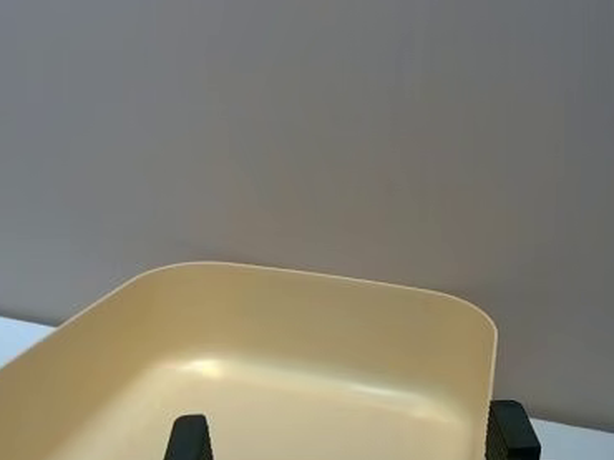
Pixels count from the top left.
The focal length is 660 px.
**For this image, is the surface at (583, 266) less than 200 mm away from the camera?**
no

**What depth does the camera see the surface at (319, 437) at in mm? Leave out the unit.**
402

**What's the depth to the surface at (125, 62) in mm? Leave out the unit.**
432

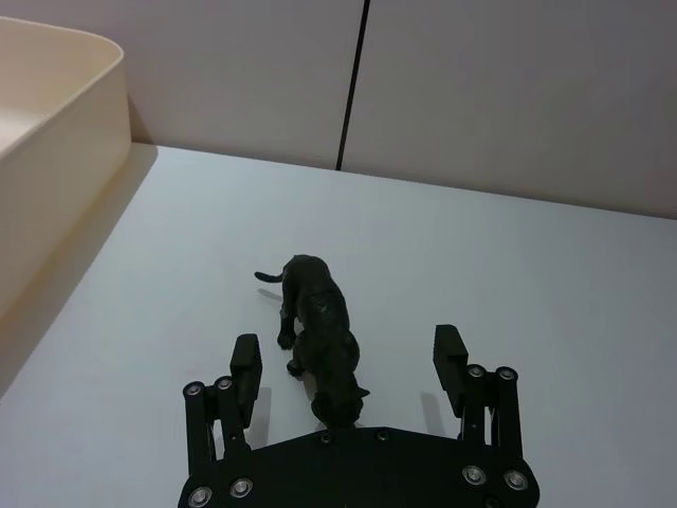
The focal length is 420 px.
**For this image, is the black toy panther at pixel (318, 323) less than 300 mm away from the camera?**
yes

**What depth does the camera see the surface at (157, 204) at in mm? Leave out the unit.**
296

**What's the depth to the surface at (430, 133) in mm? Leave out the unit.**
351

